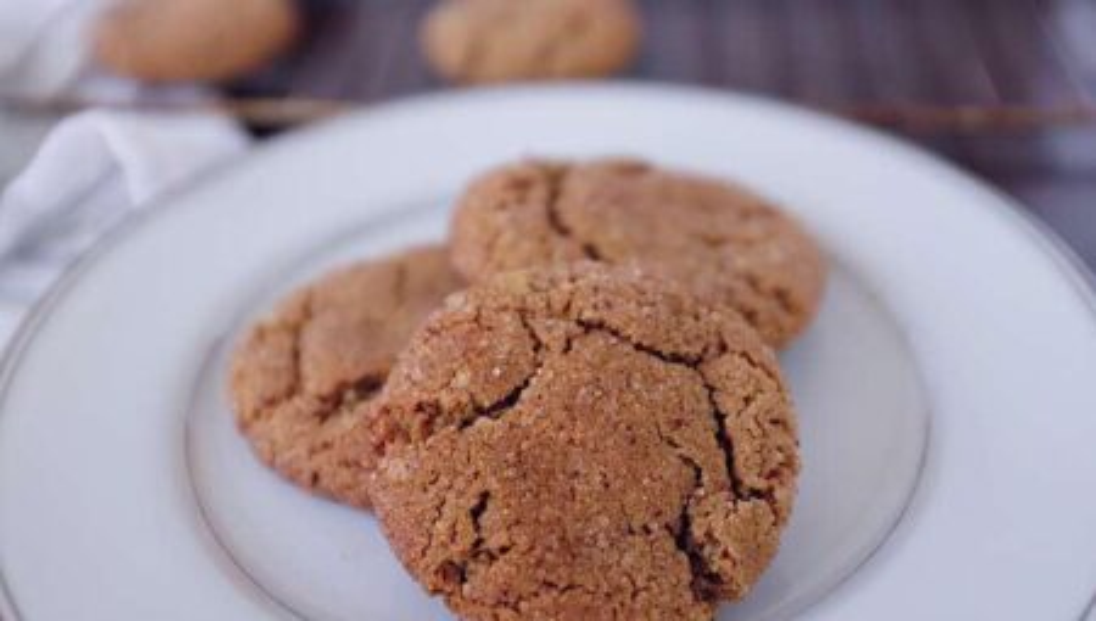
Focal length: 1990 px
Question: Quick question, how long is the cookie located at <644, 235>?
Answer: Roughly 2.9 inches.

Question: For this image, determine the depth of the cookie located at <644, 235>.
Answer: Close to 15.5 inches.

